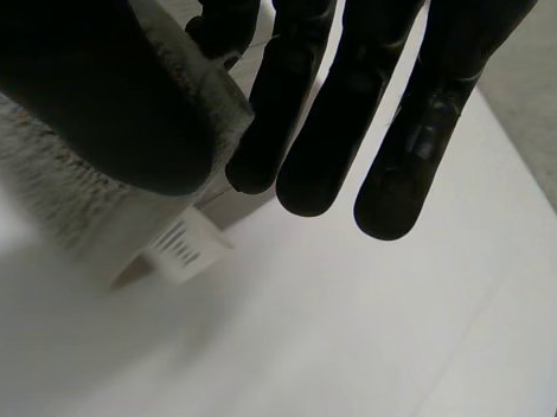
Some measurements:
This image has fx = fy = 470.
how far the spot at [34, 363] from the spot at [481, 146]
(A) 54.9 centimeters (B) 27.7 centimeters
(A) 54.9 centimeters
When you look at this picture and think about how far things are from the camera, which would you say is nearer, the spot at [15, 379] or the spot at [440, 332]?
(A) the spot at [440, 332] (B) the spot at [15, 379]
(B) the spot at [15, 379]
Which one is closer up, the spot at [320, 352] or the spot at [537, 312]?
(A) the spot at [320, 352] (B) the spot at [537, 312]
(A) the spot at [320, 352]
